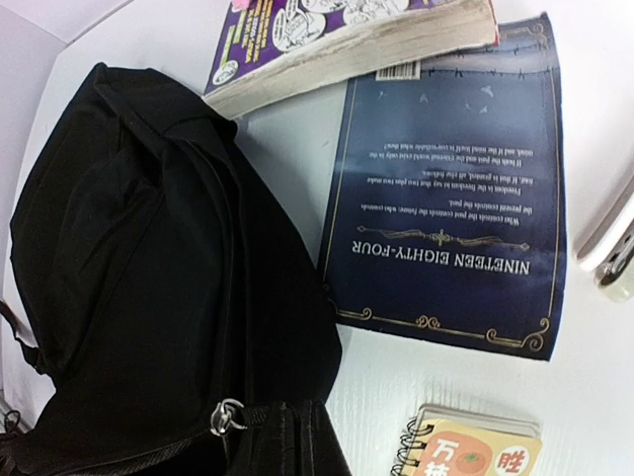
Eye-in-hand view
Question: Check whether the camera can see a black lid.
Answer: no

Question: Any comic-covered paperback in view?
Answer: yes

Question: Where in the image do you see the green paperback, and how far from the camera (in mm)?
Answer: I'd need a view that shows the green paperback, and this one doesn't.

